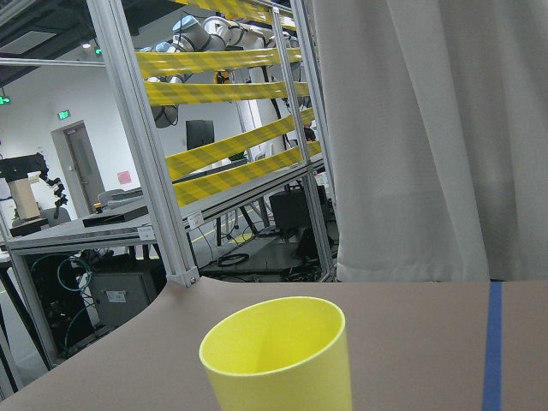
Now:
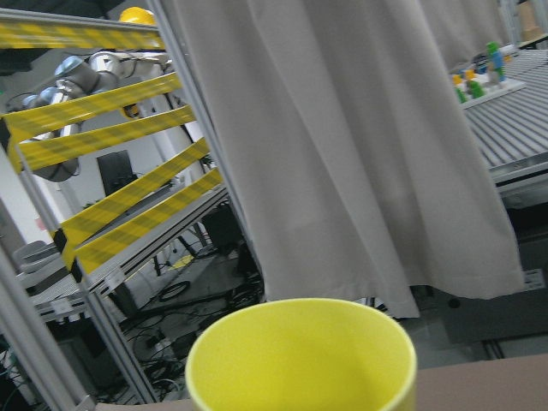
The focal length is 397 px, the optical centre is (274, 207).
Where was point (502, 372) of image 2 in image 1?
out of view
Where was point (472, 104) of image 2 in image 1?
out of view
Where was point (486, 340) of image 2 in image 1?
out of view
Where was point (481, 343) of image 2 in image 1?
out of view
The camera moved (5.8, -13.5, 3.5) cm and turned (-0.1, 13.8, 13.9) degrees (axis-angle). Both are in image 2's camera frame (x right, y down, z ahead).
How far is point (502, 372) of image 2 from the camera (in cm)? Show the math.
Same point in image 1: out of view, so can't triangulate
Estimated depth ≈ 33.1 cm
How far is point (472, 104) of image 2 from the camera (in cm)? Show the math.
Same point in image 1: out of view, so can't triangulate
Estimated depth ≈ 134.4 cm
